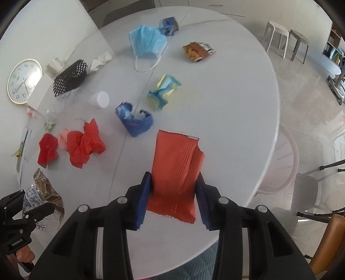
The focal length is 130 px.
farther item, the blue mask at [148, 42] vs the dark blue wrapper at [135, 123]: The blue mask
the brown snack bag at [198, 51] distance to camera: 8.3 inches
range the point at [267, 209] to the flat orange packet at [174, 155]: 3.2 inches
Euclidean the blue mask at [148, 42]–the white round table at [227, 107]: 8.9 inches
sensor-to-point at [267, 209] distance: 2.4 inches
